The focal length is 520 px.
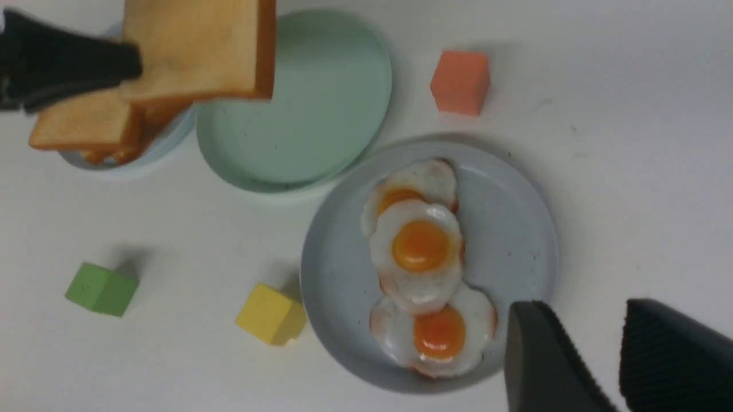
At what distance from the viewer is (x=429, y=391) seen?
34.1 cm

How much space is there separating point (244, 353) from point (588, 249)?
271 mm

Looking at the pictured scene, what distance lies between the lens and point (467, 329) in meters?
0.351

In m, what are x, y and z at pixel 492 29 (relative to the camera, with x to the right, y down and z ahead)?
(0.096, -0.157, 0.438)

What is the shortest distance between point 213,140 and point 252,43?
186mm

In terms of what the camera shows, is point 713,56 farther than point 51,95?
Yes

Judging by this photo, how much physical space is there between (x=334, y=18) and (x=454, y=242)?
0.248 m

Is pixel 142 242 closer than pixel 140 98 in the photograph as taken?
No

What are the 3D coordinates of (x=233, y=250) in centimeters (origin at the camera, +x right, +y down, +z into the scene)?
(-12.3, 3.0, 44.7)

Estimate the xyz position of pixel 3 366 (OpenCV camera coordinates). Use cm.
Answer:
(-35.1, 14.2, 48.7)

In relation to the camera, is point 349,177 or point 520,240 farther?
point 349,177

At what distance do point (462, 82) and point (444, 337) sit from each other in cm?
18.7

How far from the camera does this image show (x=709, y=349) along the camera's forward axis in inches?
3.33

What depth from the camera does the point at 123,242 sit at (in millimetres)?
488

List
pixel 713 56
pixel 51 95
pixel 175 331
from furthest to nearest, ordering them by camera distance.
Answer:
1. pixel 175 331
2. pixel 713 56
3. pixel 51 95

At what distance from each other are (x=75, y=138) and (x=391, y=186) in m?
0.303

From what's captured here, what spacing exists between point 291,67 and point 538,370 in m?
0.452

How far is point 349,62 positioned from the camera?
1.540 ft

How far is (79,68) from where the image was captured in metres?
0.327

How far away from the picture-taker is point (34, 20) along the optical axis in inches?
12.36

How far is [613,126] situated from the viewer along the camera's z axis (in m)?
0.379

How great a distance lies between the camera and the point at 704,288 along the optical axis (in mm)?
326

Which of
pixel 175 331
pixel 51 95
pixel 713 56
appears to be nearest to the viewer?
pixel 51 95
